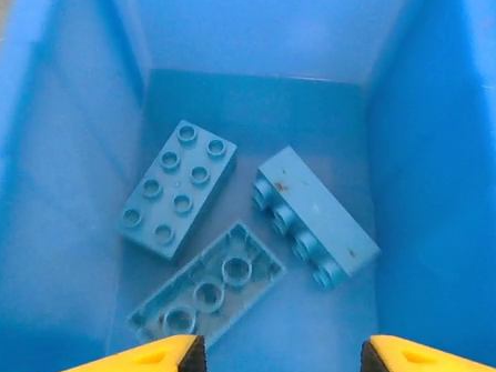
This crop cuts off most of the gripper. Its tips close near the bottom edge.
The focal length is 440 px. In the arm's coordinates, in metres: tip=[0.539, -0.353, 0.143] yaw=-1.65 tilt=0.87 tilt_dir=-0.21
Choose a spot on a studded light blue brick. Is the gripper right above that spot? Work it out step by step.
Studded light blue brick: pixel (222, 282)
Where the gripper would land: (248, 369)
Gap right in the image ≈ -0.013 m
Gap up in the image ≈ 0.034 m
Image right, in the arm's axes = (cos(yaw), sin(yaw)) = (cos(-1.65), sin(-1.65)) = (-0.079, -0.997)
Image up, in the arm's axes = (-sin(yaw), cos(yaw)) = (0.997, -0.079)
Move = gap right · image right + gap up · image up = -0.013 · (-0.079, -0.997) + 0.034 · (0.997, -0.079) = (0.035, 0.010) m
New position = tip + move = (0.539, -0.353) + (0.035, 0.010) = (0.574, -0.343) m
Length of the move = √(0.035² + 0.010²) = 0.036 m
Lined up (within 0.02 m)? 0.036 ≥ 0.02, so no
